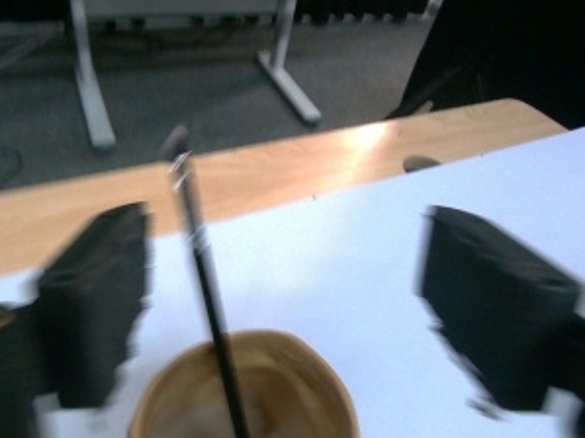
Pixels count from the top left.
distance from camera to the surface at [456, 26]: 131.4 centimetres
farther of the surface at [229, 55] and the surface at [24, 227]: the surface at [229, 55]
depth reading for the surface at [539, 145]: 47.7 centimetres
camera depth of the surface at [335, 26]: 226.1 centimetres
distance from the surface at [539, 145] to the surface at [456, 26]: 99.8 centimetres
